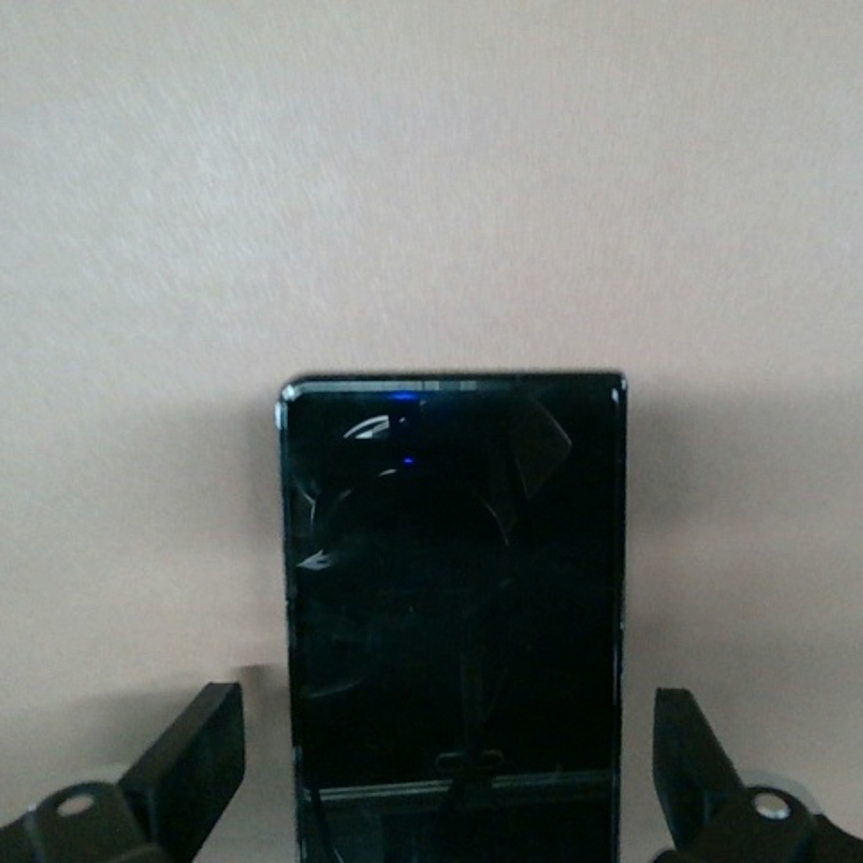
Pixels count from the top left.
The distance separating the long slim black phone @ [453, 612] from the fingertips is 1.5 in.
